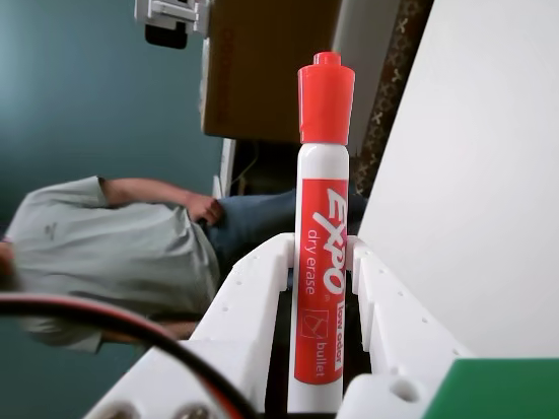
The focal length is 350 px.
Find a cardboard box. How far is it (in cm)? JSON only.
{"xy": [276, 3], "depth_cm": 76.8}
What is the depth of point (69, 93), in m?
3.090
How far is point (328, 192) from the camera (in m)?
0.142
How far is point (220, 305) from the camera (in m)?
0.098
